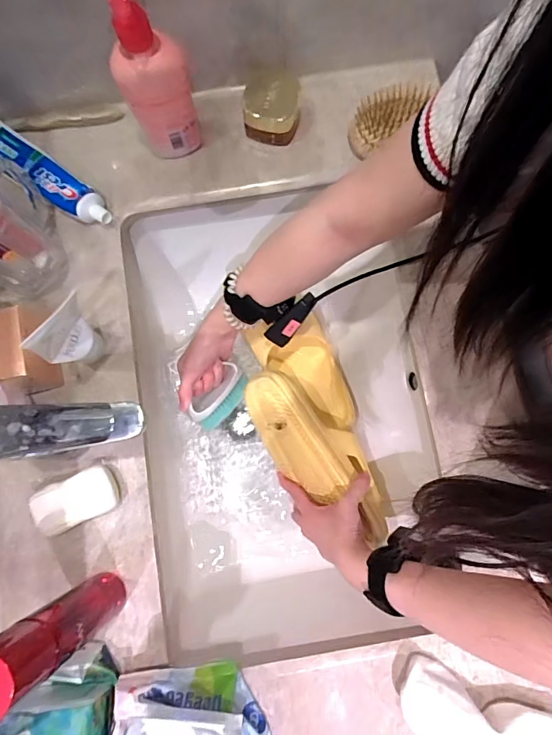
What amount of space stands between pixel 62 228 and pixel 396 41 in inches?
17.76

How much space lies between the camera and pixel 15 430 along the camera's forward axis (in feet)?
1.08

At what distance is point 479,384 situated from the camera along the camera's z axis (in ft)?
1.47

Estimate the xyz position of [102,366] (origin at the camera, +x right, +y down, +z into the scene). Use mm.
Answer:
(-193, 1, 480)

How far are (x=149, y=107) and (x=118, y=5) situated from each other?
0.08 m

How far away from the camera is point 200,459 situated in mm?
613

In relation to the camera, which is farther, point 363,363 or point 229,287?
point 363,363

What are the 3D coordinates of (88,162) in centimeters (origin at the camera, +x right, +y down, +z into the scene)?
(-22.2, -24.3, 52.2)

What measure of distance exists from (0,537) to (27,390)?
15.5cm

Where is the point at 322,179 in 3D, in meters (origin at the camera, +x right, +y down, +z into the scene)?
(0.059, -0.235, 0.533)

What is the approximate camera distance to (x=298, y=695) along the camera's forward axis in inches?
15.83

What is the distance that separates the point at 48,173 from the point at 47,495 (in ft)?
1.20

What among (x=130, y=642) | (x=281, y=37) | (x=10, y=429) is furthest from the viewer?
(x=281, y=37)

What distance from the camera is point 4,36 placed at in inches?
18.31

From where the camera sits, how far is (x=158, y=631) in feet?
1.39

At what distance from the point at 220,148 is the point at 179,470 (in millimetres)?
426

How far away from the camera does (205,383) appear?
568 millimetres

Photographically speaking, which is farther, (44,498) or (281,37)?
(281,37)

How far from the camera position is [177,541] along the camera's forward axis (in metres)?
0.57

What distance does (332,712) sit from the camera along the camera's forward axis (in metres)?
0.40

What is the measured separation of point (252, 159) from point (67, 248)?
246 mm

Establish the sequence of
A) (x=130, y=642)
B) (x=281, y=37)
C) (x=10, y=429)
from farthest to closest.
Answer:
(x=281, y=37), (x=130, y=642), (x=10, y=429)

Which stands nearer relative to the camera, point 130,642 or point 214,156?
point 130,642
